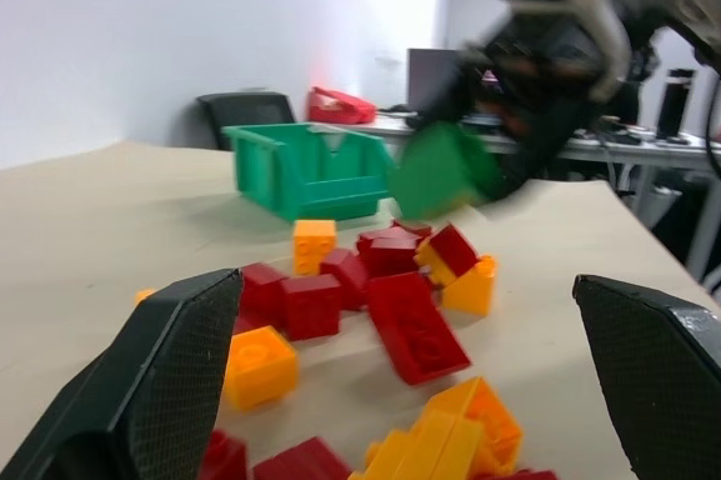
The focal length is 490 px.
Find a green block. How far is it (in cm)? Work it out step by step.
Location: (445, 171)
Opposite edges: (389, 184), (488, 154)
Apparent size = sqrt((488 - 389)^2 + (184 - 154)^2) = 103 px
Physical size: about 5.4 cm
Distance from the camera = focal length * physical size / apparent size = 490 * 5.4 / 103 = 25.7 cm
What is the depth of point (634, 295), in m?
0.082
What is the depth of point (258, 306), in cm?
27.9
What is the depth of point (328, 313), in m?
0.282
